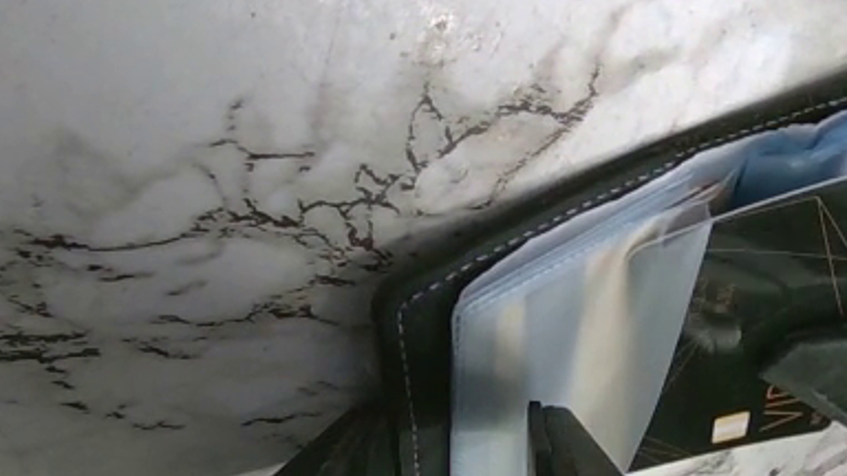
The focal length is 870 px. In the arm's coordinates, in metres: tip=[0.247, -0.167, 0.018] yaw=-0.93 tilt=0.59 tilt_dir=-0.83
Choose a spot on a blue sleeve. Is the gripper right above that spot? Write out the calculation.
Blue sleeve: pixel (543, 373)
Where the gripper would land: (455, 424)
Offset right in the image ~ 0.018 m
Offset up in the image ~ 0.003 m
Image right, in the arm's axes = (cos(yaw), sin(yaw)) = (cos(-0.93), sin(-0.93)) = (0.598, -0.802)
Image up, in the arm's axes = (-sin(yaw), cos(yaw)) = (0.802, 0.598)
Move = offset right * image right + offset up * image up = 0.018 * (0.598, -0.802) + 0.003 * (0.802, 0.598) = (0.013, -0.013) m
Target = tip + move = (0.247, -0.167) + (0.013, -0.013) = (0.260, -0.180) m
Distance to move = sqrt(0.013**2 + (-0.013)**2) = 0.018 m
Lined up (within 0.02 m)? 0.018 < 0.02, so yes
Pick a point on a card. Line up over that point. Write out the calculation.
Card: pixel (786, 272)
Where the gripper would land: (455, 424)
Offset right in the image ~ 0.071 m
Offset up in the image ~ 0.005 m
Image right, in the arm's axes = (cos(yaw), sin(yaw)) = (cos(-0.93), sin(-0.93)) = (0.598, -0.802)
Image up, in the arm's axes = (-sin(yaw), cos(yaw)) = (0.802, 0.598)
Move = offset right * image right + offset up * image up = 0.071 * (0.598, -0.802) + 0.005 * (0.802, 0.598) = (0.046, -0.054) m
Target = tip + move = (0.247, -0.167) + (0.046, -0.054) = (0.293, -0.221) m
Distance to move = sqrt(0.046**2 + (-0.054)**2) = 0.071 m
Lined up before moving (within 0.02 m)? 0.071 >= 0.02, so no
